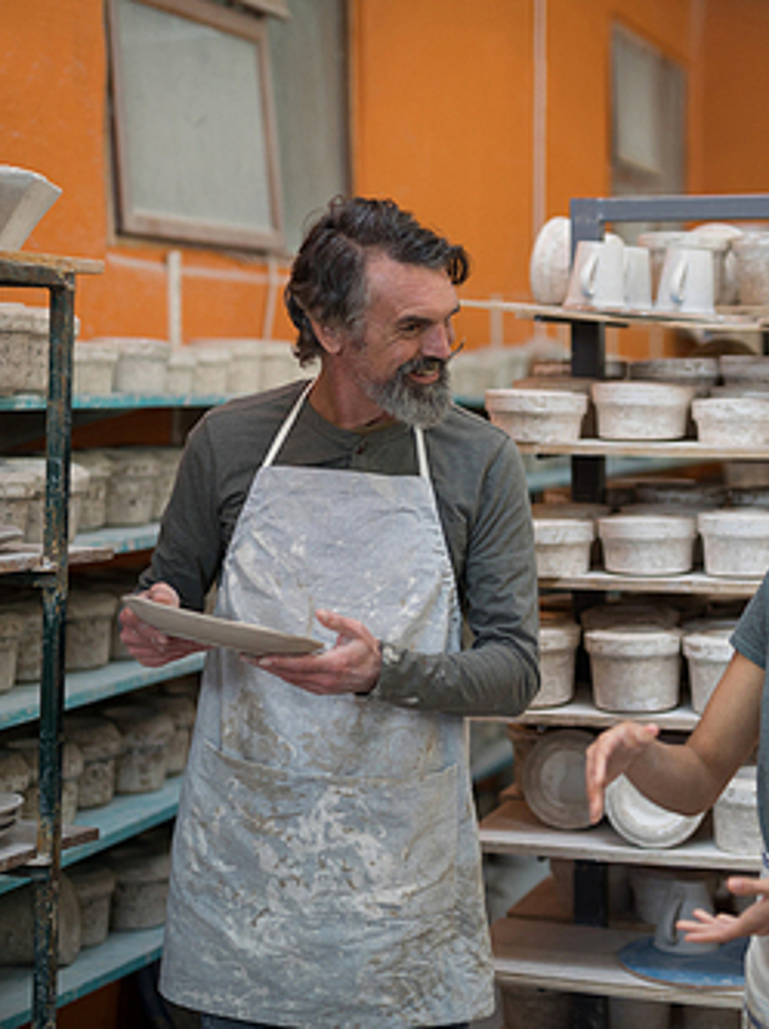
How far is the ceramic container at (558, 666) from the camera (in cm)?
305.7
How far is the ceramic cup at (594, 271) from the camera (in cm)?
303.9
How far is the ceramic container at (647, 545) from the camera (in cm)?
301.4
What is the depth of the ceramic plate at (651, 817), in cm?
301.8
